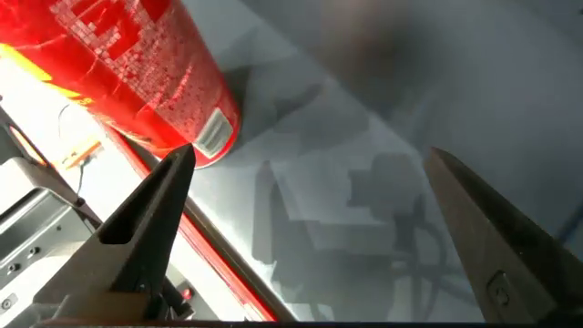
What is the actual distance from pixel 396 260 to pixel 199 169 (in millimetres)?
155

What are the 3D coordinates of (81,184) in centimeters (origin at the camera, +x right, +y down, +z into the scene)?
(-28.2, 2.8, 39.9)

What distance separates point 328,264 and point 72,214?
0.331 metres

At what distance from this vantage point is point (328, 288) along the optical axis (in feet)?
0.648

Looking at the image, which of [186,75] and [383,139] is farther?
[383,139]

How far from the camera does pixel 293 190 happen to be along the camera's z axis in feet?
0.707

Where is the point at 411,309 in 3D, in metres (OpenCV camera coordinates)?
(0.080, 0.096, 0.195)

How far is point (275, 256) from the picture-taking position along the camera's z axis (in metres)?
0.202

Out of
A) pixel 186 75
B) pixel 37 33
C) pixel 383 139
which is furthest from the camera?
pixel 383 139

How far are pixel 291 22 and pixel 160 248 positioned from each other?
0.745 ft

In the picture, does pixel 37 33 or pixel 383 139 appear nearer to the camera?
pixel 37 33

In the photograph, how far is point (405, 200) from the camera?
0.216 m

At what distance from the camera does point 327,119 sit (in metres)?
0.232

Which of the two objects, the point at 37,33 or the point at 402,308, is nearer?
the point at 37,33

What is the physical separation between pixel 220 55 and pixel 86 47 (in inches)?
6.27

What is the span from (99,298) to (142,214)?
30 millimetres

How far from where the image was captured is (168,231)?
95 mm

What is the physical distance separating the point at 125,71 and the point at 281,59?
15.4 cm

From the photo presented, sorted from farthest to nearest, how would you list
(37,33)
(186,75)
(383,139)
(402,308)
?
(383,139)
(402,308)
(186,75)
(37,33)

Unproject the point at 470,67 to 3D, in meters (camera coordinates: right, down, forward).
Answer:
(0.152, -0.081, 0.248)

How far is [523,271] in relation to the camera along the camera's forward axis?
69 mm

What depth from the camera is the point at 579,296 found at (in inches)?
2.46

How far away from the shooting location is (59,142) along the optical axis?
41.9 centimetres
